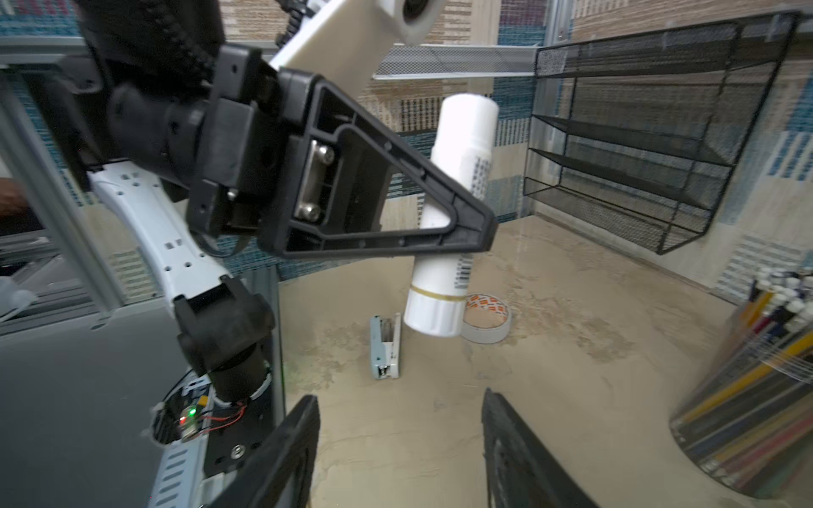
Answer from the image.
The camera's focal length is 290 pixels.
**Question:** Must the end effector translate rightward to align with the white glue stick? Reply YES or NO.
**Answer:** YES

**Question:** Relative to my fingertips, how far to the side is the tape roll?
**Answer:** Right: 15 centimetres

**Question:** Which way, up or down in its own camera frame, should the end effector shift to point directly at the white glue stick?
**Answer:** Up

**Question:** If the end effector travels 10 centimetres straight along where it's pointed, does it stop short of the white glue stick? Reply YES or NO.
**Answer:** NO

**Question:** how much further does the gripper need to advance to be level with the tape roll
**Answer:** ~32 centimetres

